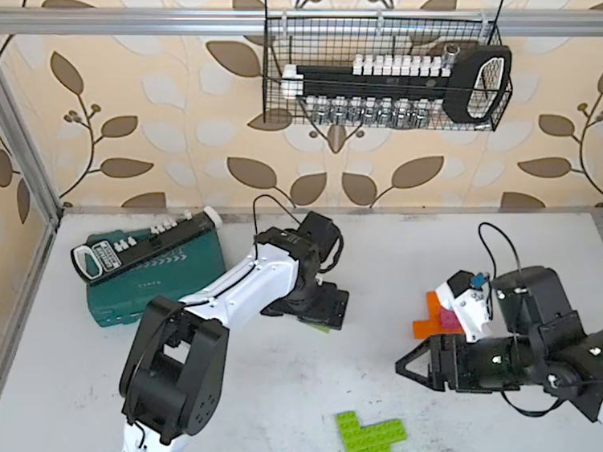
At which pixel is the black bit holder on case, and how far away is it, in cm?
(92, 260), 106.8 cm
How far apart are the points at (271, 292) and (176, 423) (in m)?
0.20
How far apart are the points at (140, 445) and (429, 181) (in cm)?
81.9
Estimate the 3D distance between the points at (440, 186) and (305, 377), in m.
0.50
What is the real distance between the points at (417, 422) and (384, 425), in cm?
5.8
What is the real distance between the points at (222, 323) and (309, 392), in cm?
39.9
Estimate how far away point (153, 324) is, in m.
0.61
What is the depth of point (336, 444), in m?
0.91
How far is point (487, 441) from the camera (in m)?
0.92
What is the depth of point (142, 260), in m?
1.07
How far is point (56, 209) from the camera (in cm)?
124.8
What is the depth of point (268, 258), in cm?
73.2
